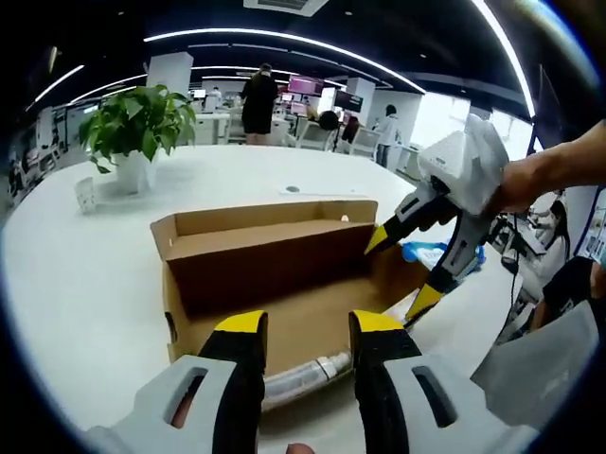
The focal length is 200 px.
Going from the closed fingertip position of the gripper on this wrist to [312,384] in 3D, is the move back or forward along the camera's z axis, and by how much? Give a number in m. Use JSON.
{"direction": "forward", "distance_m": 0.020}

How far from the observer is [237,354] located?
2.66 inches

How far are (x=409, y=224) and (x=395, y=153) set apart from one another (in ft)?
13.572

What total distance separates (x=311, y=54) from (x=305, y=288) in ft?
19.253

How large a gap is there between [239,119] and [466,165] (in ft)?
10.211

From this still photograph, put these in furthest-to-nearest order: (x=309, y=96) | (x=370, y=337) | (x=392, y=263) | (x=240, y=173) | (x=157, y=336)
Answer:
(x=309, y=96) → (x=240, y=173) → (x=392, y=263) → (x=157, y=336) → (x=370, y=337)

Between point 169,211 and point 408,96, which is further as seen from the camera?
point 408,96

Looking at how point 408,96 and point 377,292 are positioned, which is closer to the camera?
point 377,292

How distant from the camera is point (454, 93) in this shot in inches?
129.75

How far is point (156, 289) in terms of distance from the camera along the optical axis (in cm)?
21.2

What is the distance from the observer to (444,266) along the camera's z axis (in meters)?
0.163

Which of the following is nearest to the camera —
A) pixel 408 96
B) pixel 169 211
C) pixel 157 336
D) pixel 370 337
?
pixel 370 337

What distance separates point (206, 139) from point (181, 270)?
3114 mm

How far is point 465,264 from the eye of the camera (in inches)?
5.71

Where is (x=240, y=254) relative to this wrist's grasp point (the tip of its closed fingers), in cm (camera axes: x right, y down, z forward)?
(-7.2, -1.8, 8.2)

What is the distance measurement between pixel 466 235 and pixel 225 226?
1.147 ft

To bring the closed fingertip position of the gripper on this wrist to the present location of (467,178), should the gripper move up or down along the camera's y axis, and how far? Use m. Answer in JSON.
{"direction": "up", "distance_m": 0.085}

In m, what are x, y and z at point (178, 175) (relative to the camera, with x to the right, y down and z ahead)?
(-0.430, -0.162, 0.536)

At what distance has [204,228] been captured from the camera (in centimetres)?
31.0

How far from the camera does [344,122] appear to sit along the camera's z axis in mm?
3581

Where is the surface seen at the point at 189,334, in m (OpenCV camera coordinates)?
(-0.136, 0.123, 0.170)

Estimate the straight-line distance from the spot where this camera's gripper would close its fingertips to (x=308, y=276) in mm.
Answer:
160

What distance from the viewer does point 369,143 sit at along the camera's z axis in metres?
3.050

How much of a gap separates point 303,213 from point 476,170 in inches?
13.21

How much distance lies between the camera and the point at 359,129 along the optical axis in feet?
9.366

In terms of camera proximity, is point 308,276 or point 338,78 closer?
point 308,276

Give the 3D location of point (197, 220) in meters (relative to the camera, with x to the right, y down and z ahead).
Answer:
(-0.192, -0.007, 0.302)
